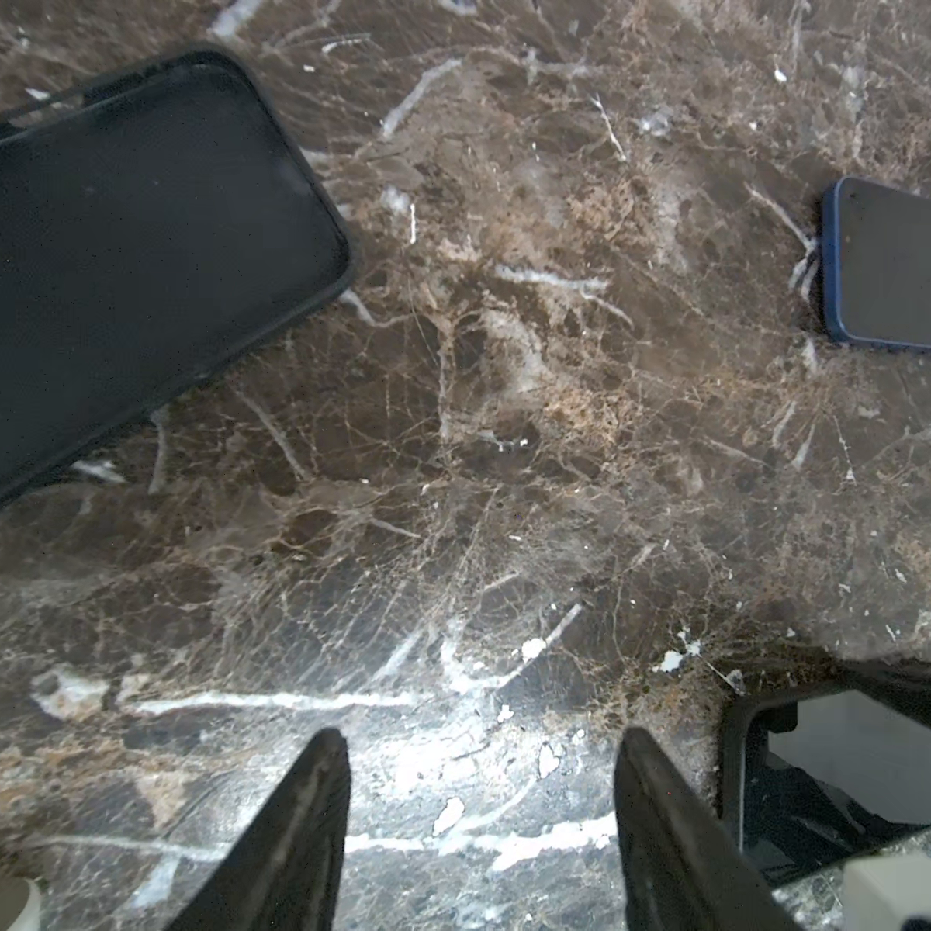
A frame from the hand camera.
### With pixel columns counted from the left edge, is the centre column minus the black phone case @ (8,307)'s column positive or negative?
Positive

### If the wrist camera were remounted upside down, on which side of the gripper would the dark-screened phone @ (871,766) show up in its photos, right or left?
Left

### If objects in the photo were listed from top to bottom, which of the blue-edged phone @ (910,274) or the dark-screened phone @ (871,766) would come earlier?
The blue-edged phone

